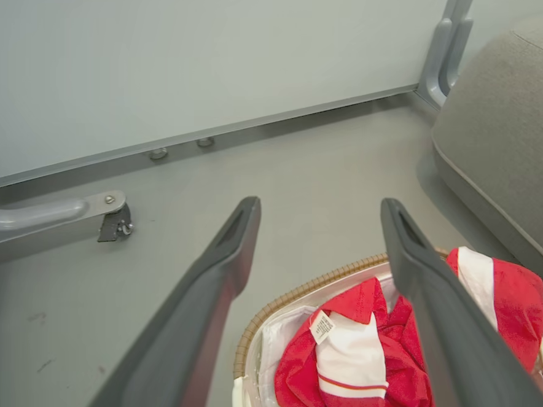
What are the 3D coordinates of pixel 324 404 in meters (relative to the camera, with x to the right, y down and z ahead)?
(0.056, 0.210, 0.310)

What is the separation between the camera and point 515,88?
34.4cm

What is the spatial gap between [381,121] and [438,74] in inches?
7.69

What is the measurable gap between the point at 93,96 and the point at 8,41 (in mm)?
122

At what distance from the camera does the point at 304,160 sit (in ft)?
2.19

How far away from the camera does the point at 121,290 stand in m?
0.51

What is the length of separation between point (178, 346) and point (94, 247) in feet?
1.91

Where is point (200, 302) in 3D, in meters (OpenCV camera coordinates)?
(-0.016, 0.023, 0.071)

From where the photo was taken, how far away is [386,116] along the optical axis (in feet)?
2.48

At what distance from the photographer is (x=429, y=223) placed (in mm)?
540

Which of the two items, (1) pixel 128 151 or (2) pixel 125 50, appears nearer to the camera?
(2) pixel 125 50

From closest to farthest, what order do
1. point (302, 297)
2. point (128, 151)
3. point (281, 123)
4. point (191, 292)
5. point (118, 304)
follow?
point (191, 292)
point (302, 297)
point (118, 304)
point (128, 151)
point (281, 123)

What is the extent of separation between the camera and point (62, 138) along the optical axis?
55.0 cm

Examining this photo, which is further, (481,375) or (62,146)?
(62,146)

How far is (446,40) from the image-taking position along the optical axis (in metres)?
0.62

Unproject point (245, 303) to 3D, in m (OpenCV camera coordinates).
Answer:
(-0.038, 0.154, 0.474)

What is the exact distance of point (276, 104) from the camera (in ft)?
2.08

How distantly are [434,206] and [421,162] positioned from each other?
128 mm

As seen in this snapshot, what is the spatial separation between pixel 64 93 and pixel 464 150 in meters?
0.65

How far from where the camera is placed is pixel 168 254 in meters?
0.55

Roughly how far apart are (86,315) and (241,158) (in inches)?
15.73

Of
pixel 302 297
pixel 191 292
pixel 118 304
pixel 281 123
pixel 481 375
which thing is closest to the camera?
pixel 481 375

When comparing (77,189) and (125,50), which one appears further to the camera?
(77,189)
